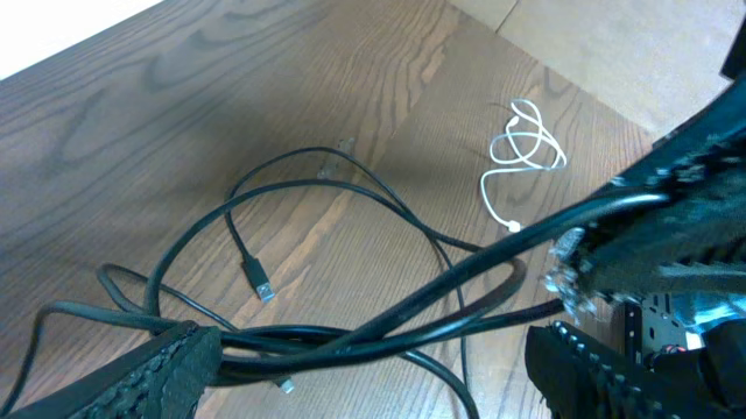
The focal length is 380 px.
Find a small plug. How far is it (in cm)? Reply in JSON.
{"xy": [252, 268], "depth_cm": 35.5}
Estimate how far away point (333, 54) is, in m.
0.556
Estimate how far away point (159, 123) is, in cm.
40.1
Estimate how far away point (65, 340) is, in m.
0.284
